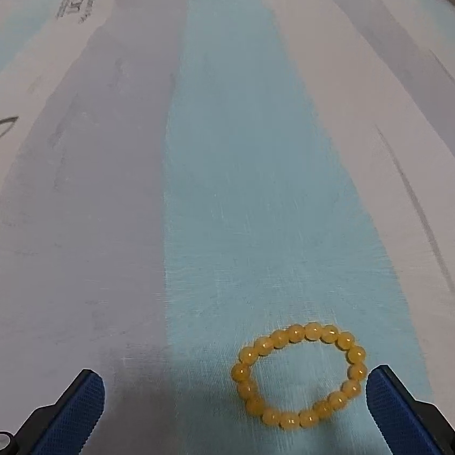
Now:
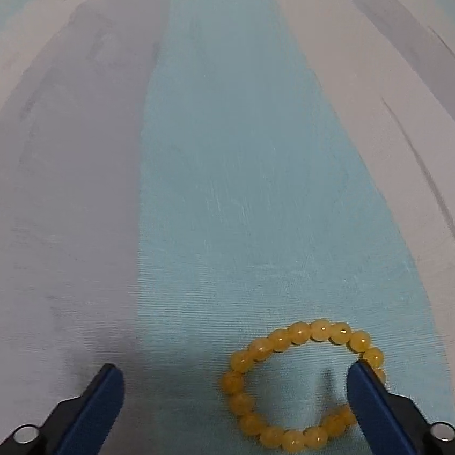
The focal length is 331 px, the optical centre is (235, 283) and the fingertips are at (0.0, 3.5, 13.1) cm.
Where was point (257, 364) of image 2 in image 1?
[261, 358]
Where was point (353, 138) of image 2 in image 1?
[344, 161]
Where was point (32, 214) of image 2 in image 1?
[68, 231]
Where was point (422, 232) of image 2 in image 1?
[404, 247]
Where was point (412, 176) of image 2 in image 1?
[397, 195]
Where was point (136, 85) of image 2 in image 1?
[155, 113]
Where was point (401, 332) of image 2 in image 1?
[382, 334]
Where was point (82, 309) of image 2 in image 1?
[116, 311]
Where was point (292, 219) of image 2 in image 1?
[290, 237]
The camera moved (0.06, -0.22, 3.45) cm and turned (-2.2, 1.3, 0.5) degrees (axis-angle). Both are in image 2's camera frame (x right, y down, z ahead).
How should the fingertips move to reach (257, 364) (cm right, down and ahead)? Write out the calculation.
In image 1: (261, 358)
Lens distortion: small
Without the rotation = (261, 358) rotated by (2.2, -1.3, -0.5) degrees = (254, 344)
Shift in y = 344 - 364 = -20 px
Pixels from centre = 344 - 283 = 61 px
Depth = (focal length × move down - pixels from centre × move ahead) / shift = (331 × (-0.22) - 61 × 3.45) / (-20) = (-72.82 - 210.45) / (-20) = -283.27 / (-20) = 14.2 cm
Right of the camera = (x - centre x) × depth / focal length = (257 - 235) × 14.2 / 331 = 0.9 cm
Down from the camera = (y - centre y) × depth / focal length = (364 - 283) × 14.2 / 331 = 3.5 cm
From the fingertips = (right, down, depth) - fingertips = (0.9, 3.5, 14.2) - (0.0, 3.5, 13.1) = (0.9, 0.0, 1.1) cm
Would closing now pinch that exact spot? maybe
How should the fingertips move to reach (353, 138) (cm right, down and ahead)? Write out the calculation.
In image 1: (344, 161)
Lens distortion: too large to triangulate
Depth ≈ 20.8 cm
Right of the camera ≈ 8.4 cm
Down from the camera ≈ -10.3 cm
From the fingertips = (right, down, depth) - fingertips = (8.4, -10.3, 20.8) - (0.0, 3.5, 13.1) = (8.4, -13.8, 7.7) cm
Would closing now pinch that exact spot? no
